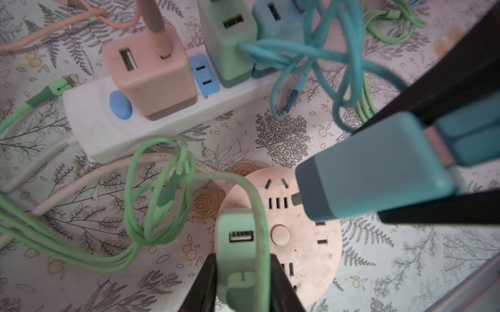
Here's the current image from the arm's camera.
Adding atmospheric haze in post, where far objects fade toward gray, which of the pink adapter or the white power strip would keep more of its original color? The pink adapter.
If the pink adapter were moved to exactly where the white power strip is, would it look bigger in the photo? No.
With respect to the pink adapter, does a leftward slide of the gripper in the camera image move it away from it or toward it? Toward it.
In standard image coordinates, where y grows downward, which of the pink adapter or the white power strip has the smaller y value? The pink adapter.
